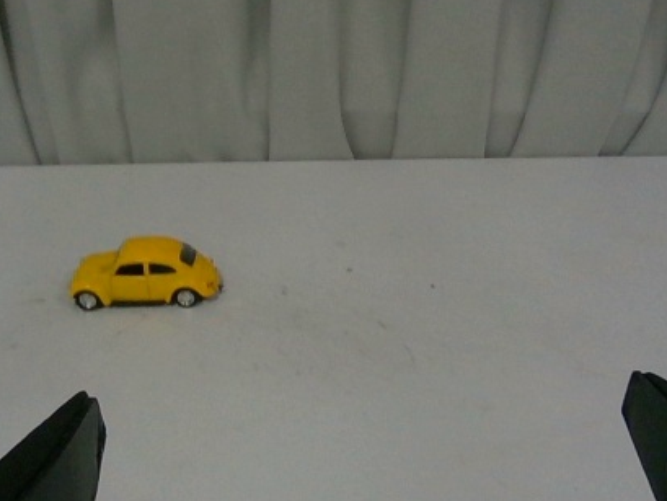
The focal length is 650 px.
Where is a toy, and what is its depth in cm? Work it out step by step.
Position in the image: (154, 271)
Endpoints: (75, 275), (217, 270)
Apparent span = √((217 − 75)² + (275 − 270)²) = 142 px
True span ≈ 10.8 cm
Distance from the camera = focal length × true span / apparent span = 650 × 10.8 / 142 = 49.4 cm
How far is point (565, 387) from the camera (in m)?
0.46
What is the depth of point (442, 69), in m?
0.63
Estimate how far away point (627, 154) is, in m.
0.72
